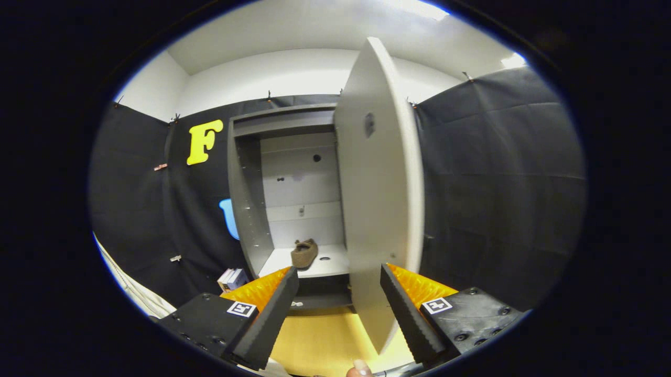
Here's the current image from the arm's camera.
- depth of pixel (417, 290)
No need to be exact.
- Approx. 4 inches
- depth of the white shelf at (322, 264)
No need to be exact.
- Approx. 23 inches
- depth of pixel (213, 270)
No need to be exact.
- Approx. 29 inches
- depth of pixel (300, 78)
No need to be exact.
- Approx. 35 inches
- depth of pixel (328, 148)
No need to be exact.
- Approx. 29 inches
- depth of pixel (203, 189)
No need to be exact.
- Approx. 29 inches
